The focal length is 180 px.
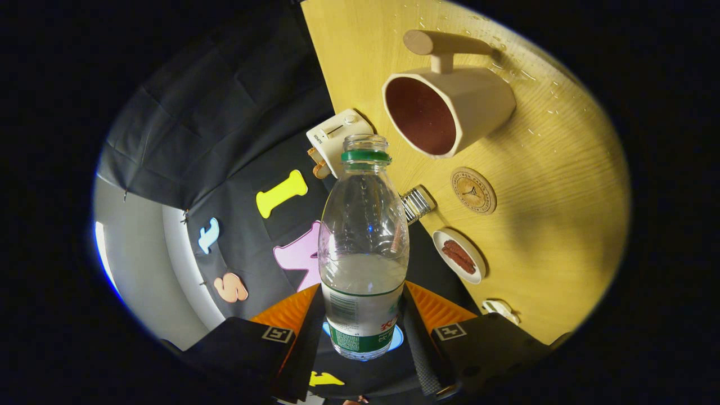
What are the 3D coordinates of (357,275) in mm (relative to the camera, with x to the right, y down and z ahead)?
(-5, 43, 99)

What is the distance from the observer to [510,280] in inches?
11.63

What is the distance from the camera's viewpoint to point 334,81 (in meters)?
0.405

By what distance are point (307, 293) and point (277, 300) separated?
0.764 m

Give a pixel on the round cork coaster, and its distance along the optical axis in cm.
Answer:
(473,190), 26.9 cm

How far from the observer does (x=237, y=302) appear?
682 millimetres

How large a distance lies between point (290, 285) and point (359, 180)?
765 millimetres

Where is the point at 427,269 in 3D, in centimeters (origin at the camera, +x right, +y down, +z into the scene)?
(22.9, 25.5, 62.7)

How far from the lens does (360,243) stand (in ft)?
0.329

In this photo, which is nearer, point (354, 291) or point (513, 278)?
point (354, 291)

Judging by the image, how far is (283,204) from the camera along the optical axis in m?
0.788

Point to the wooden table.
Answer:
[550,225]

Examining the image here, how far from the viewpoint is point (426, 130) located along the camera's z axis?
0.142m

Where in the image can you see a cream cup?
(450, 109)

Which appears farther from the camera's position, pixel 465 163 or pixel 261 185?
pixel 261 185

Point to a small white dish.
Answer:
(459, 255)

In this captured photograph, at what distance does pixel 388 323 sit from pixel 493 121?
196 mm

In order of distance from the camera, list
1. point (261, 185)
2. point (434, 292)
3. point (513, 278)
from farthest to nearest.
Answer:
point (261, 185) > point (434, 292) > point (513, 278)

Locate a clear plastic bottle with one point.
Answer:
(363,242)

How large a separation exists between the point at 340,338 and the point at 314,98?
1.077m

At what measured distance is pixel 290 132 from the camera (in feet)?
2.983

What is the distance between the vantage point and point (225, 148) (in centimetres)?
76.2
